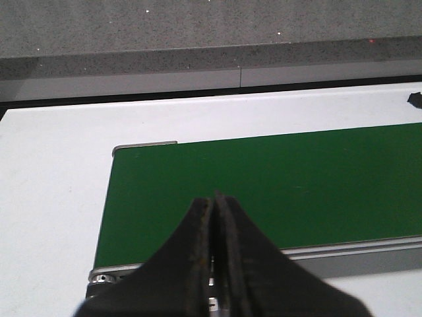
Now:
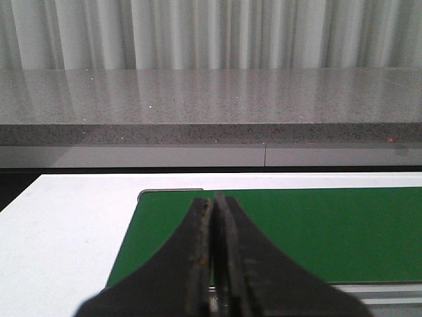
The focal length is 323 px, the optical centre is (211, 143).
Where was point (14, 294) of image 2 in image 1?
[13, 254]
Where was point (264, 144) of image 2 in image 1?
[239, 67]
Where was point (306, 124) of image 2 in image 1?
[283, 44]
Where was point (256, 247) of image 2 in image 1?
on the gripper
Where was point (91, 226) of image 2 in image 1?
[72, 172]
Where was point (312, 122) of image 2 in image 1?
[290, 41]
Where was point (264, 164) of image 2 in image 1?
[239, 85]
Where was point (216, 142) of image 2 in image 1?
[188, 67]
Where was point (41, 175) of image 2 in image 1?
[7, 111]
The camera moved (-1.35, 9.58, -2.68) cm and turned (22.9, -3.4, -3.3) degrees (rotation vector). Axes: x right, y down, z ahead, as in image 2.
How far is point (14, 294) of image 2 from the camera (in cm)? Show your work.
In image 1: (13, 254)
Lens distortion: small
Corrected for the turn = (13, 254) rotated by (-22.9, 3.4, 3.3) degrees = (-18, 408)
Disparity in y = 408 - 294 = 114 px
Pixels from centre = 408 - 143 = 265 px
Depth = (focal length * move down - pixels from centre * move ahead) / disparity = (323 * 9.58 - 265 * (-2.68)) / 114 = (3094.34 - (-710.2)) / 114 = 3804.54 / 114 = 33.4 cm
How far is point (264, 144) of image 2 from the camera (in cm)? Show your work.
In image 1: (239, 67)
Lens distortion: small
Corrected for the turn = (239, 67) rotated by (-22.9, 3.4, 3.3) degrees = (259, 200)
Disparity in y = 200 - 144 = 56 px
Pixels from centre = 200 - 143 = 57 px
Depth = (focal length * move down - pixels from centre * move ahead) / disparity = (323 * 9.58 - 57 * (-2.68)) / 56 = (3094.34 - (-152.76)) / 56 = 3247.1 / 56 = 58.0 cm
